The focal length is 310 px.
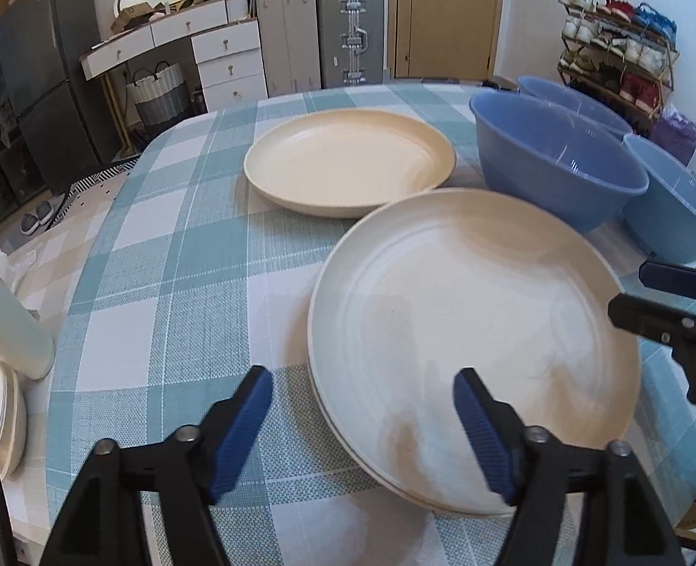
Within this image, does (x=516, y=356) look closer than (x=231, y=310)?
Yes

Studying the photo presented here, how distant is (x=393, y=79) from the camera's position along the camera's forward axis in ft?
7.676

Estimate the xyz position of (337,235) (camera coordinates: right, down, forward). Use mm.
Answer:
(-9, -42, 273)

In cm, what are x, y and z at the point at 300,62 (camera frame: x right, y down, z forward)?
(-32.6, -142.1, 162.6)

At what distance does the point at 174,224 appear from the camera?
30.2 centimetres

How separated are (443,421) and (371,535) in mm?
78

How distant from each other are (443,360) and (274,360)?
0.361ft

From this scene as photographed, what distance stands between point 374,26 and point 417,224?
2043 millimetres

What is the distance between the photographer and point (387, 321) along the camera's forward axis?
198mm

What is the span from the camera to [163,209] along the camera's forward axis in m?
0.323

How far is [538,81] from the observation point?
14.62 inches

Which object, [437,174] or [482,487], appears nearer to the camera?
[482,487]

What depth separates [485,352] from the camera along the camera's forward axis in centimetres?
18.2

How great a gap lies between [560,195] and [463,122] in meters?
0.318

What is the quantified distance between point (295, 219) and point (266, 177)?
7.5 cm

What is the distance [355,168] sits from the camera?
0.334 meters

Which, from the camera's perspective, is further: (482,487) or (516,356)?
(516,356)

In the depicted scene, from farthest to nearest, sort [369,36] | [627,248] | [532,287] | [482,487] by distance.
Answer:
[369,36] → [627,248] → [532,287] → [482,487]

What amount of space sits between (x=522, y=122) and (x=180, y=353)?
42.5cm

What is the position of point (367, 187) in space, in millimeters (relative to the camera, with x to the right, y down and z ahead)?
(20, -98, 309)

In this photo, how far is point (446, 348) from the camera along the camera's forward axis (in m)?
0.186

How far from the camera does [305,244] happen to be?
0.268 meters

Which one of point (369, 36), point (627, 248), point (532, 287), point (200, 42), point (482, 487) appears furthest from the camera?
point (369, 36)
